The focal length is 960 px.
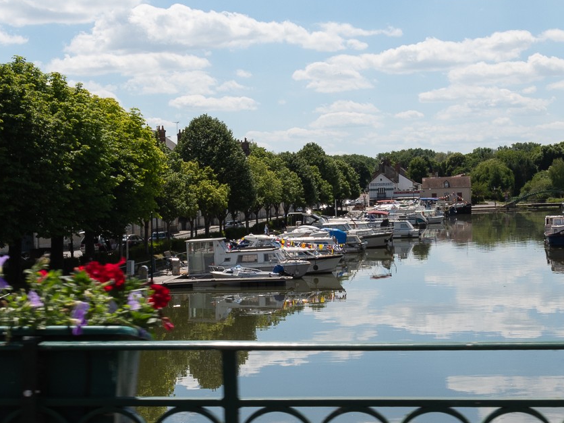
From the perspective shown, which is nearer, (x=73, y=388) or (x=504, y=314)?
(x=73, y=388)

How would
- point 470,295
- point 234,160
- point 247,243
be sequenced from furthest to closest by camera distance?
point 234,160
point 247,243
point 470,295

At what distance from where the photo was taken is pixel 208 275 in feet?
151

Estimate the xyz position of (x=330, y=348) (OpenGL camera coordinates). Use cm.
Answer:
(19, -53, -374)

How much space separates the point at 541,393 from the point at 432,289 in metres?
24.0

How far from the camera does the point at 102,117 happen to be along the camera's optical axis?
43549mm

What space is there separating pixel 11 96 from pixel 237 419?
33.9 m

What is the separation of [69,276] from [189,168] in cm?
6043

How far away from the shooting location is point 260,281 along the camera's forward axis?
45.3 meters

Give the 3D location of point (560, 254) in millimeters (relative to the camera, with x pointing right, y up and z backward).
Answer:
(17461, -2696, -60525)

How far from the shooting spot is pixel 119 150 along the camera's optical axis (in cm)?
4485

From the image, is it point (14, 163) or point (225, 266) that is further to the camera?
point (225, 266)

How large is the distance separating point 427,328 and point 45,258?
998 inches

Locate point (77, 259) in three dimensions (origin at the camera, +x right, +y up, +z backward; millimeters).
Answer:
(-10518, -2458, -49385)

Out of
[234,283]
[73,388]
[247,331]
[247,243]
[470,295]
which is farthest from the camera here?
[247,243]

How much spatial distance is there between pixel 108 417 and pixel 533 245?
69.6 metres

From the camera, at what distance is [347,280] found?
48903mm

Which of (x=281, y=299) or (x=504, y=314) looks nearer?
(x=504, y=314)

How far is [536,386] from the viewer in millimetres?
17273

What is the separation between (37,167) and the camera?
35687 millimetres

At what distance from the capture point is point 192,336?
2934 cm

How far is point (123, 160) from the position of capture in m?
45.2

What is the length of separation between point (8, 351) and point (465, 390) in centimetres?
1422
